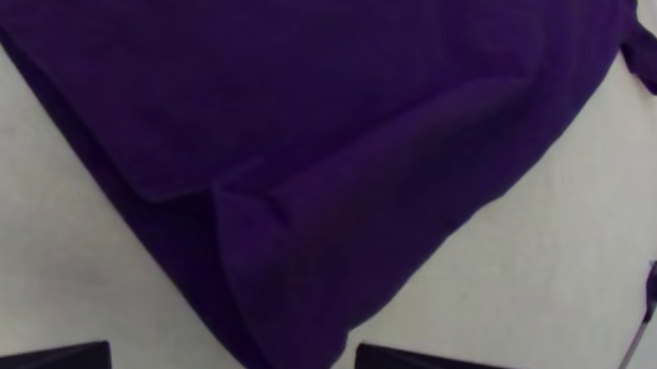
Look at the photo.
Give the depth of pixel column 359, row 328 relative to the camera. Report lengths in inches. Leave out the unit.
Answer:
7.2
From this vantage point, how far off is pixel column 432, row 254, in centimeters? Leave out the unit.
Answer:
20.2
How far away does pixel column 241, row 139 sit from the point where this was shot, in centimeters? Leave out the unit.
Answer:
15.8
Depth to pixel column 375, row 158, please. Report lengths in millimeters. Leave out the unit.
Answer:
177
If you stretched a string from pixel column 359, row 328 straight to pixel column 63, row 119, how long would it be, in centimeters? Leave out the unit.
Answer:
14.8
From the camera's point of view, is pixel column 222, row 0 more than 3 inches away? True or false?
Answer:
True
